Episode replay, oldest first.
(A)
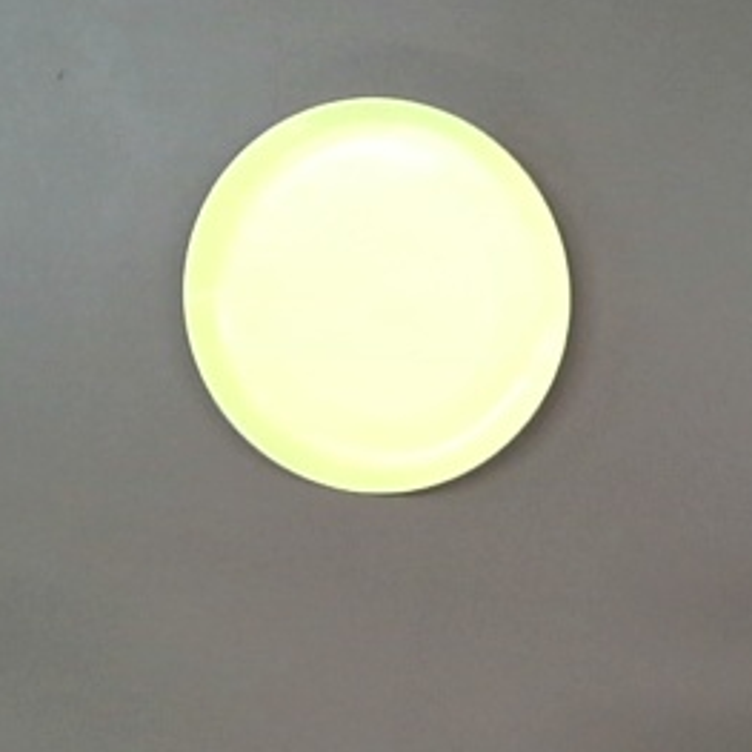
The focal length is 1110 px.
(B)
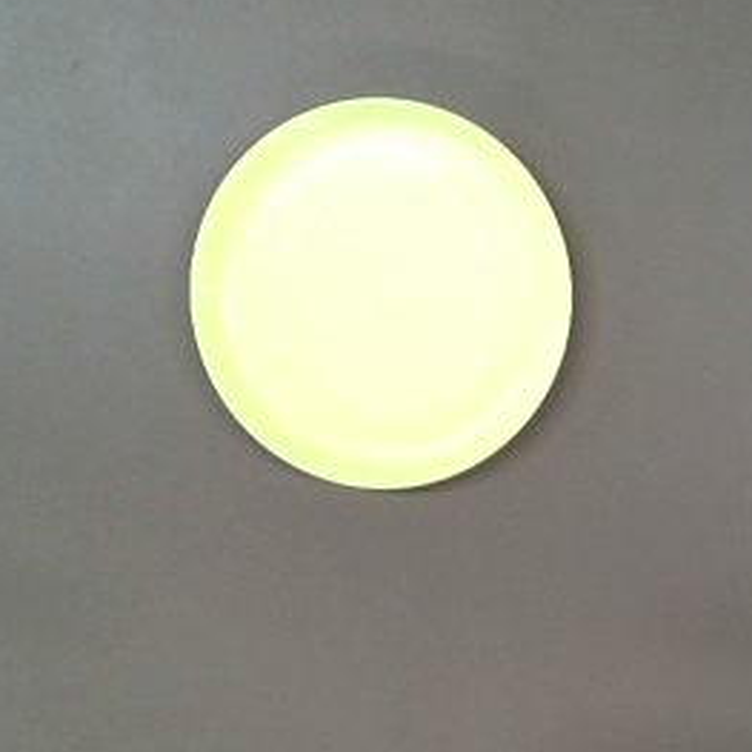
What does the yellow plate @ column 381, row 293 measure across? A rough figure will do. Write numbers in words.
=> nineteen centimetres
